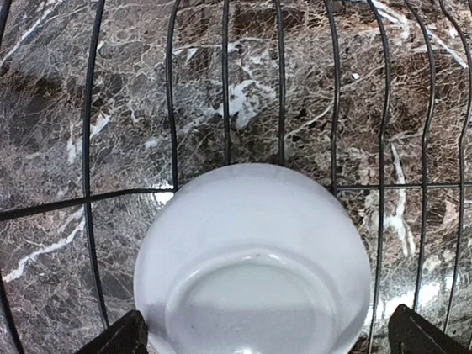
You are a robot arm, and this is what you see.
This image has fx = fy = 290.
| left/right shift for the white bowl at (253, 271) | 5 millimetres to the left |
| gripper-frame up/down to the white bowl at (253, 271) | 24 millimetres up |
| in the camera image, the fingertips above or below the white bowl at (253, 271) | below |
